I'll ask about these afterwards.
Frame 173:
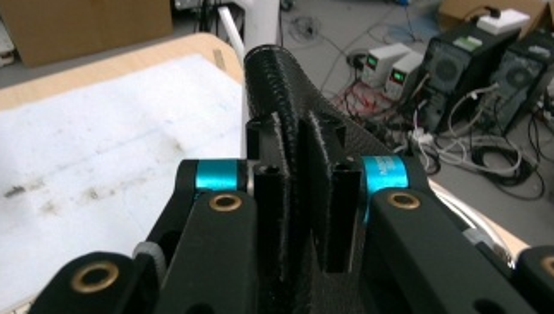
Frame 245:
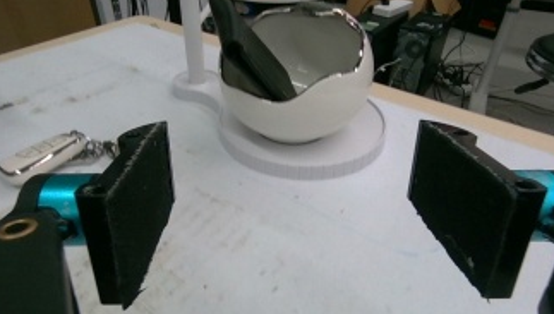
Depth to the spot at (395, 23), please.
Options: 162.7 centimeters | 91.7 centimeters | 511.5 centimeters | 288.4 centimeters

162.7 centimeters

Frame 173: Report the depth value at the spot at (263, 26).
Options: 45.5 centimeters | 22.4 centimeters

22.4 centimeters

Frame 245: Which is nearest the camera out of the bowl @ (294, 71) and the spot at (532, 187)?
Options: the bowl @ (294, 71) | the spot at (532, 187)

the spot at (532, 187)

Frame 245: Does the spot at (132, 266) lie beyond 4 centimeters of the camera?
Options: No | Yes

Yes

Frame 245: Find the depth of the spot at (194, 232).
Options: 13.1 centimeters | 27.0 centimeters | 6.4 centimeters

27.0 centimeters

